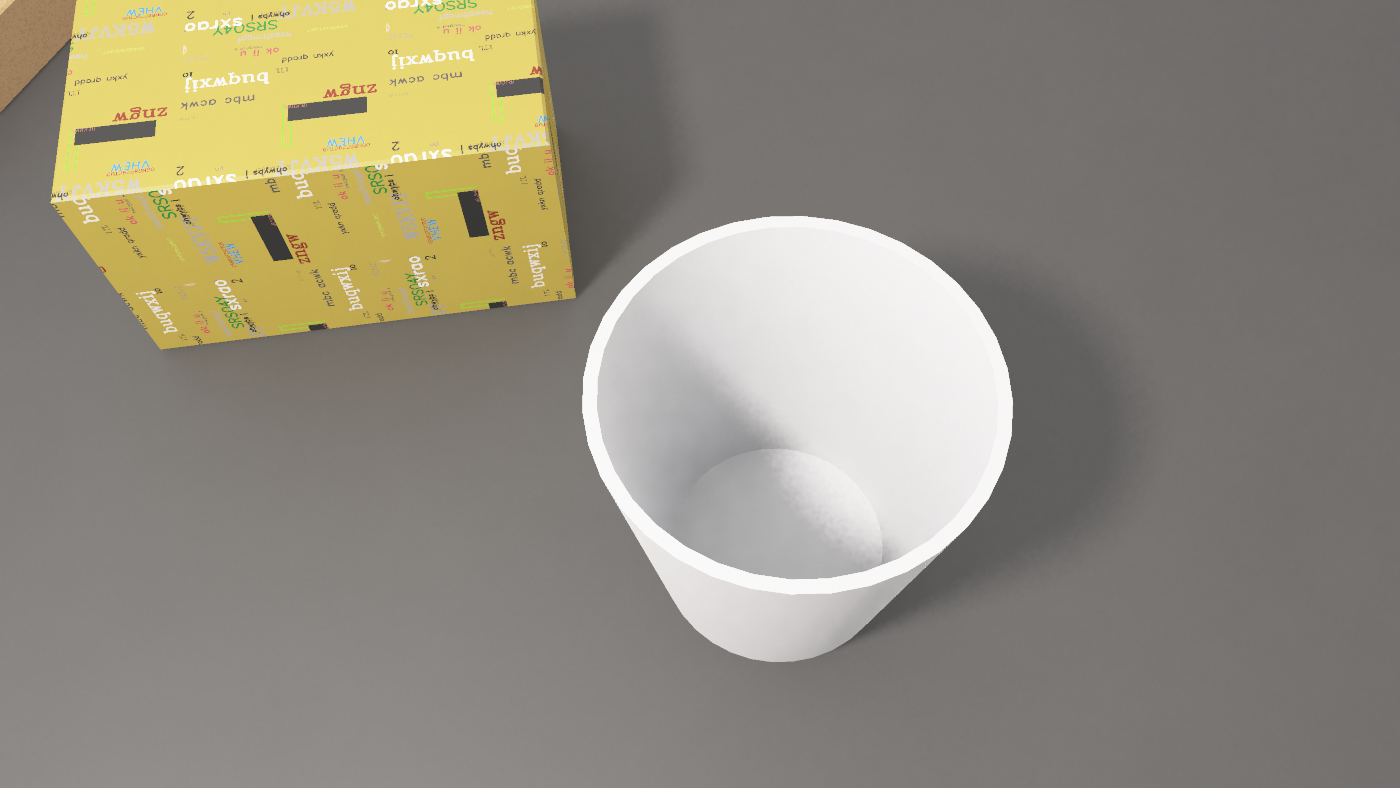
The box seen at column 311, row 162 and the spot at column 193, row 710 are 14.1 cm apart.
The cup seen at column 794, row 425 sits 33.9 cm from the camera.
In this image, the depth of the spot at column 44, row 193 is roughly 39.7 cm.
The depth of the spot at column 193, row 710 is 31.8 cm.
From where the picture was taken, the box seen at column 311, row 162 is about 31.1 cm away.
